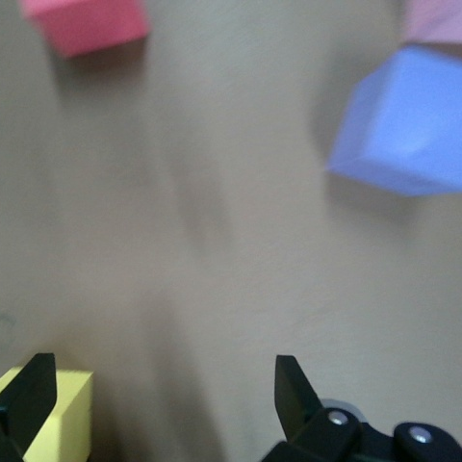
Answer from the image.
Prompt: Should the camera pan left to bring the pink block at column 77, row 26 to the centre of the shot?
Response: yes

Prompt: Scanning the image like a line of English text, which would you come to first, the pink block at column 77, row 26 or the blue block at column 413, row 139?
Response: the pink block

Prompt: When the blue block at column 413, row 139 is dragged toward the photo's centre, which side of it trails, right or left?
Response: right

